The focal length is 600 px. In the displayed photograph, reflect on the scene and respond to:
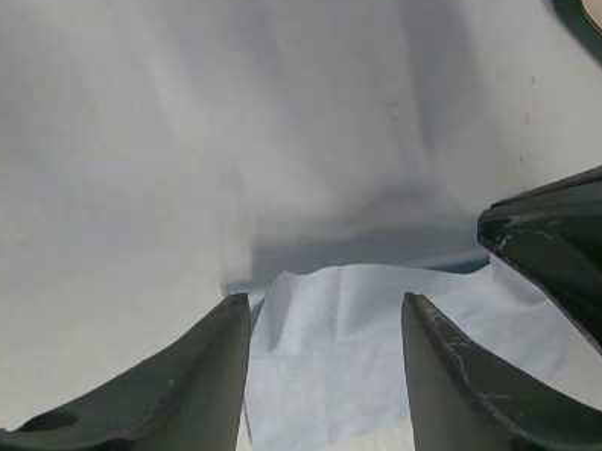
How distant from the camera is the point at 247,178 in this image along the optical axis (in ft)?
0.613

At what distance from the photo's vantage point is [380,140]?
200mm

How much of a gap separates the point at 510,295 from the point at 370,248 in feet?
0.211

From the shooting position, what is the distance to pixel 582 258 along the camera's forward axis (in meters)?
0.155

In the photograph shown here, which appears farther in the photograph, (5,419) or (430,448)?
(5,419)

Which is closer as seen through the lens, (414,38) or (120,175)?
(120,175)

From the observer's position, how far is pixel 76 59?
6.46 inches

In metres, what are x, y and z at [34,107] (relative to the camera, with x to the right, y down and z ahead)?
(-0.072, -0.032, 0.163)

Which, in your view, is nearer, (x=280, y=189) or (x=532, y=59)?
(x=280, y=189)

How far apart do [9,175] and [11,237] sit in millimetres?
17

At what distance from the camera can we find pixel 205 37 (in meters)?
0.174

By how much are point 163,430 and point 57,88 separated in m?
0.118

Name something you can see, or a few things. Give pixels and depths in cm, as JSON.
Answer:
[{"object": "pale blue cloth", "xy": [341, 366], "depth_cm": 21.1}]

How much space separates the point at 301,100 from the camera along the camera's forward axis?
187 mm

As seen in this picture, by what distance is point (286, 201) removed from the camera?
19.3 cm

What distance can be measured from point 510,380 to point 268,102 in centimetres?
12.1

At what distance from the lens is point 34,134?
6.47 inches

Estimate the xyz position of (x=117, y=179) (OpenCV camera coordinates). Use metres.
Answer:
(-0.053, -0.013, 0.174)
